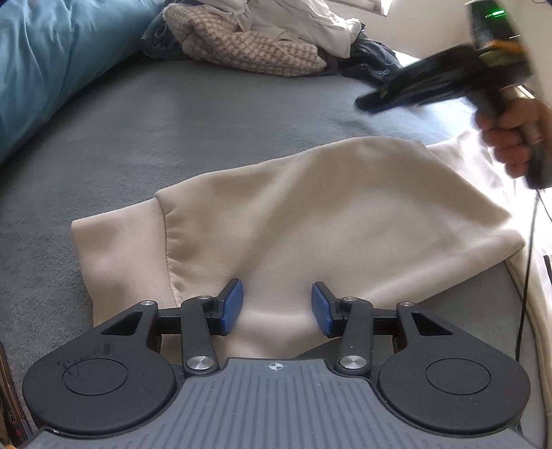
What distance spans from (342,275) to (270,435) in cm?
12.6

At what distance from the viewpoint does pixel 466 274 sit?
0.157 m

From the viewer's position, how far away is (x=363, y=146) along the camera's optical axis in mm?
201

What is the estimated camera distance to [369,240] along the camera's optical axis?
0.173 metres

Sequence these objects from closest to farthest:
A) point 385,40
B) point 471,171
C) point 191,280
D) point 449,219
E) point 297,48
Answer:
point 191,280 < point 449,219 < point 471,171 < point 297,48 < point 385,40

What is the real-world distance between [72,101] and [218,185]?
31.1 centimetres

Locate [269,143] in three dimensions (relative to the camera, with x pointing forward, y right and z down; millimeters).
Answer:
(234, -7, -77)

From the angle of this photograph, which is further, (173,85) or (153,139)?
(173,85)

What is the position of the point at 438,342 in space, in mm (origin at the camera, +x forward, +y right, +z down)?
(61, 49, 35)

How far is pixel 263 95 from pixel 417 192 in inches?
8.51

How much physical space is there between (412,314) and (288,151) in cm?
18.3

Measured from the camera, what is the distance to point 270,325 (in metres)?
0.128

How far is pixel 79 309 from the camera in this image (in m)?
0.120

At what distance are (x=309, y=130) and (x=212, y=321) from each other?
0.723 ft

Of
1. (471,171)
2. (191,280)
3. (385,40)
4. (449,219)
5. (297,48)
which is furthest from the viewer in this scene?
(385,40)

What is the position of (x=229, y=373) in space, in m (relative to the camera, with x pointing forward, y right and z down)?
(0.057, -0.012, 0.037)

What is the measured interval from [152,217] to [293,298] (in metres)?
0.100

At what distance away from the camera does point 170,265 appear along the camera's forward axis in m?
0.140

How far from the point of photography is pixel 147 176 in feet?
0.630

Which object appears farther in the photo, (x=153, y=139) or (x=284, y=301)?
(x=153, y=139)

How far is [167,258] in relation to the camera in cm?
14.2

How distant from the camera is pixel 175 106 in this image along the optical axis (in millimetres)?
258

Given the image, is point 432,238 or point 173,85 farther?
point 173,85
